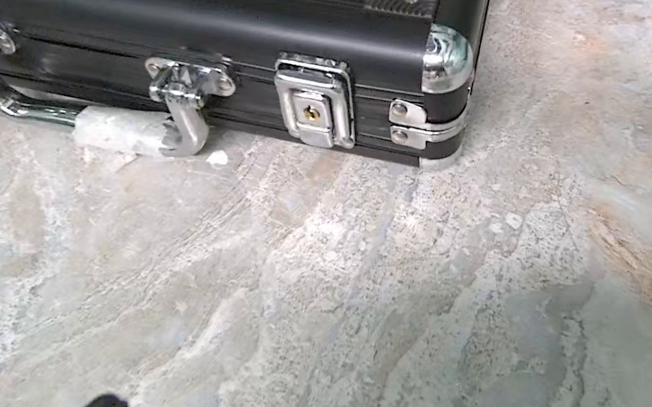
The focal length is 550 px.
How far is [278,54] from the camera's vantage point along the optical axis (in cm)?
19.6

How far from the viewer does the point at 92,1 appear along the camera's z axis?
207 mm

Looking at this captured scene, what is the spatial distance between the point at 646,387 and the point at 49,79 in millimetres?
252

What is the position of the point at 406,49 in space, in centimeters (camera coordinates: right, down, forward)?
(2.8, -5.0, 18.0)

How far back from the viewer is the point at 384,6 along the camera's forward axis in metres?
0.19

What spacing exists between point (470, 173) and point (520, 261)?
4.0 centimetres

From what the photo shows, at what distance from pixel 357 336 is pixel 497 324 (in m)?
0.05

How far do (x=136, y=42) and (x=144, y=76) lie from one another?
0.050ft

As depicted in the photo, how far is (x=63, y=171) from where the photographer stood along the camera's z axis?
23.6cm

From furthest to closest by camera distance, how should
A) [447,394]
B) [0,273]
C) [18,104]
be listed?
[18,104], [0,273], [447,394]

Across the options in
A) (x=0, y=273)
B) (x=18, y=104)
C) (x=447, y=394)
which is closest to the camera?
(x=447, y=394)

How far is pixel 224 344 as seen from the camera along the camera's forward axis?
196 millimetres

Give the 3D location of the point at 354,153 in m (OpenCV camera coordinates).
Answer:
(0.013, -0.021, 0.229)

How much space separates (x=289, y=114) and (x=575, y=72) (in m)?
0.14

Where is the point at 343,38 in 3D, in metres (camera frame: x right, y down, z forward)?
(0.007, -0.054, 0.185)

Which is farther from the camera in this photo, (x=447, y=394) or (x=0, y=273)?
(x=0, y=273)

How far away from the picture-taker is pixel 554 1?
0.27m

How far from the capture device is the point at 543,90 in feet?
0.79

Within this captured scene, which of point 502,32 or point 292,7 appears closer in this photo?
point 292,7

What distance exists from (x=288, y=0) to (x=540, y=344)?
0.464 feet

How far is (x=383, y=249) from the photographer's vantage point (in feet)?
0.68

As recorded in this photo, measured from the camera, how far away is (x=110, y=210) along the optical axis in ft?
0.74
